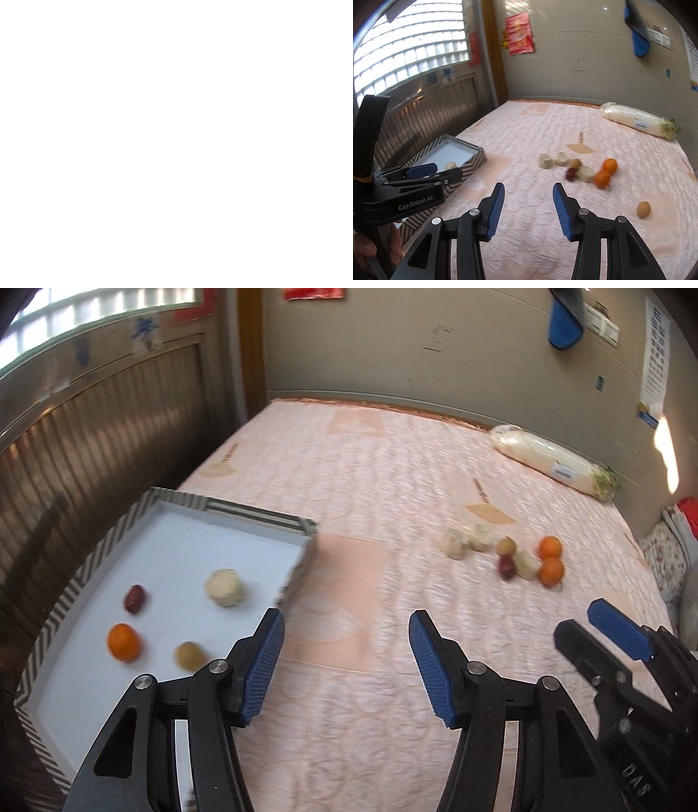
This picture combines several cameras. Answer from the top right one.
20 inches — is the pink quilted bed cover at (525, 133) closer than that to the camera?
Yep

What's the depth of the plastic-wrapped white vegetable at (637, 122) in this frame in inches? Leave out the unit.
12.4

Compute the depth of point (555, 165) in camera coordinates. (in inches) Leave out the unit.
10.7

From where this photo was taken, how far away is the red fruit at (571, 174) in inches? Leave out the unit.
9.1

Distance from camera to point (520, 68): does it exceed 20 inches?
Yep

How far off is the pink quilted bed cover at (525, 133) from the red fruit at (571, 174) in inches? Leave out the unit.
8.1

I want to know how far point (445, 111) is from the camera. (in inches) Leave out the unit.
20.4

